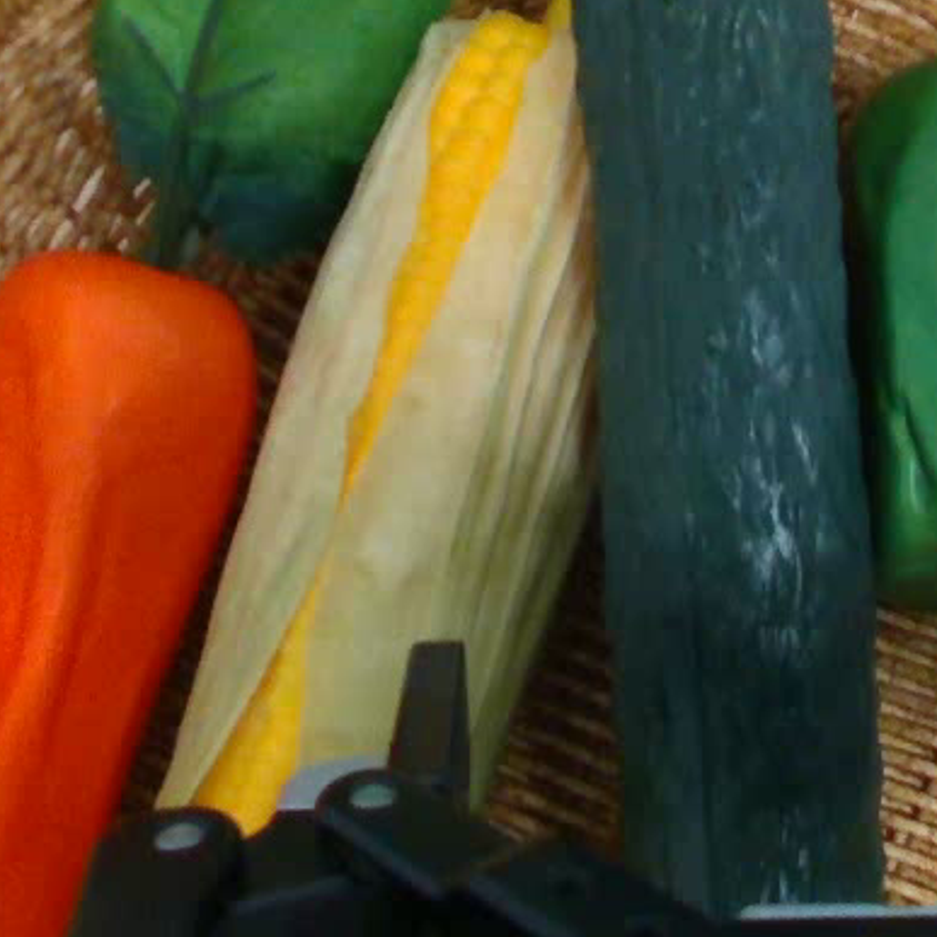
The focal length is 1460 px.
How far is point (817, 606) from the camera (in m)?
0.195
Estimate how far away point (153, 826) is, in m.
0.133
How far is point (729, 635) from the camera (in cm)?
19.4
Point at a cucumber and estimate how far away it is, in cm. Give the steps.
Location: (729, 417)
Edge pixels: (602, 425), (856, 410)
Size in the image = √((856 − 602)² + (425 − 410)²) = 254 px
Physical size ≈ 3.5 cm
Distance = focal length × physical size / size in the image = 1460 × 3.5 / 254 = 20.1 cm
